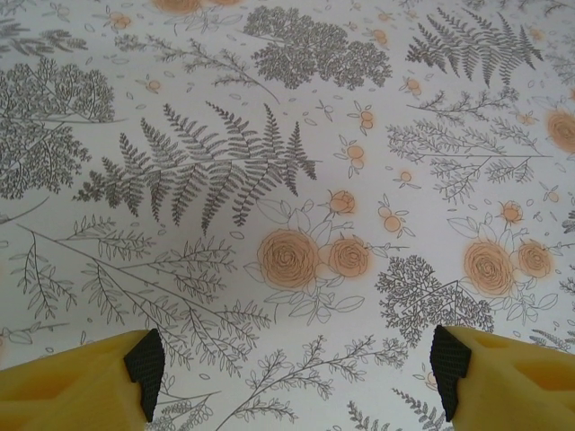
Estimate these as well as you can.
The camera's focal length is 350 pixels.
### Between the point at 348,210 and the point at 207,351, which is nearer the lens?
point at 207,351

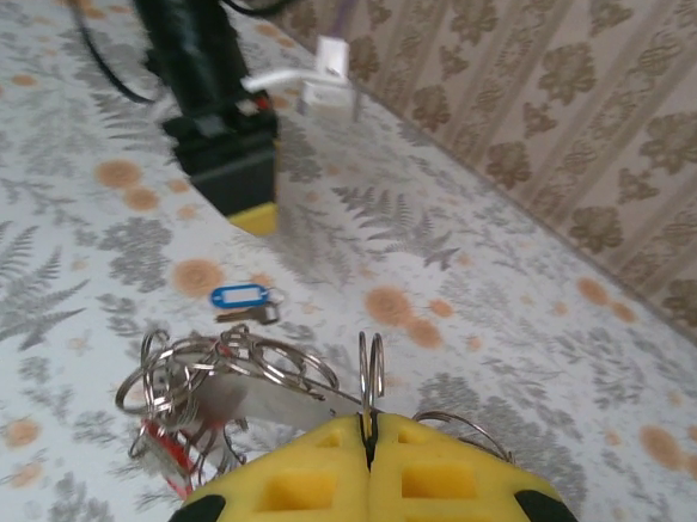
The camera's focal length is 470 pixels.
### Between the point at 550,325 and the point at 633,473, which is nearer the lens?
point at 633,473

